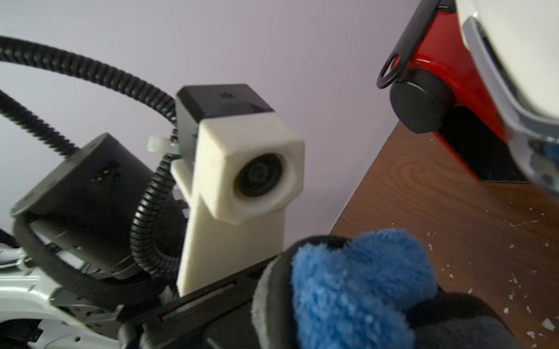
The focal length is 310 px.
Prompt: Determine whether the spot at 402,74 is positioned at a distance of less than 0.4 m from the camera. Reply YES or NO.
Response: YES

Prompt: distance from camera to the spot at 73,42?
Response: 0.609 m

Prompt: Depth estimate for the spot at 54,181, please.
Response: 0.184 m

